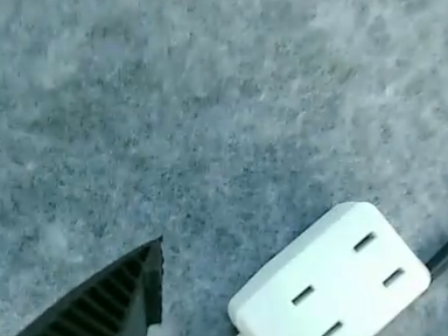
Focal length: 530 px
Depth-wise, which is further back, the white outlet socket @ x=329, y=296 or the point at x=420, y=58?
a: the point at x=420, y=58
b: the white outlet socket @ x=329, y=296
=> a
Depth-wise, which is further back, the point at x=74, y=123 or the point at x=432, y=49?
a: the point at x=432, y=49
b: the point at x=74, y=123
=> b
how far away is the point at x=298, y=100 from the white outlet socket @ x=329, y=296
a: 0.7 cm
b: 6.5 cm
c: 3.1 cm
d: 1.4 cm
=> b
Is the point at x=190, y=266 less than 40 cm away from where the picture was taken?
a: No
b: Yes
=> b
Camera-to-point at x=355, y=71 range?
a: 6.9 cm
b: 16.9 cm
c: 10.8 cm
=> b
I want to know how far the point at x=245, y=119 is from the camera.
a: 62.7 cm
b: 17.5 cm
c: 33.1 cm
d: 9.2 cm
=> b
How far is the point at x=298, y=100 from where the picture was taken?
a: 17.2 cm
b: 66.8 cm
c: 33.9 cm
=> a
